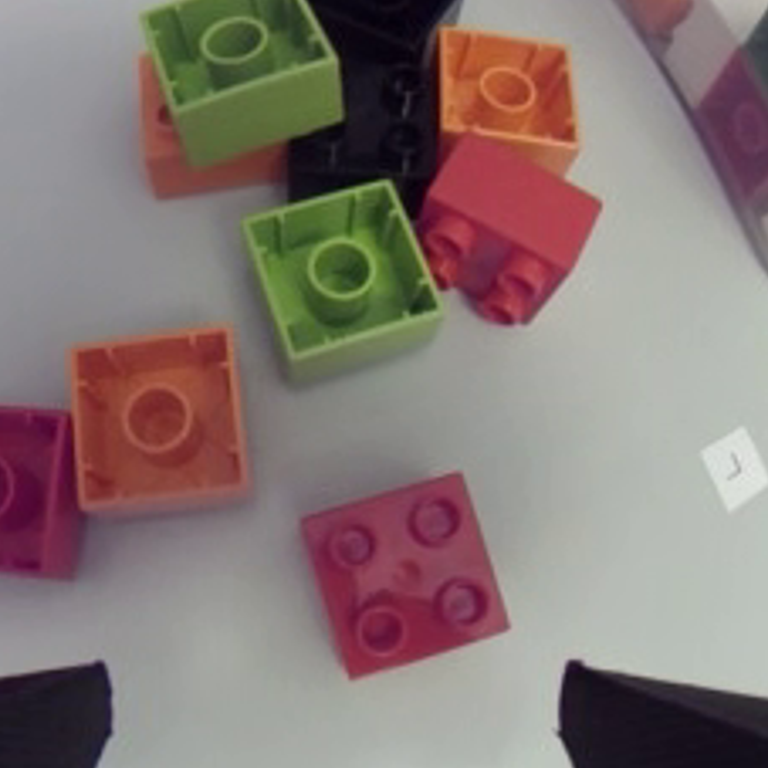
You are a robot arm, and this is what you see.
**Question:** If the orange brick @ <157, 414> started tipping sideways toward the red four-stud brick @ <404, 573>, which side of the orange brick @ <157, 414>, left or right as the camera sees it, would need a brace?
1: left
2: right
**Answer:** 2: right

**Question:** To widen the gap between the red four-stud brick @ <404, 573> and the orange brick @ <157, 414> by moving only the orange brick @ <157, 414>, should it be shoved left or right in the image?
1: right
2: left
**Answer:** 2: left

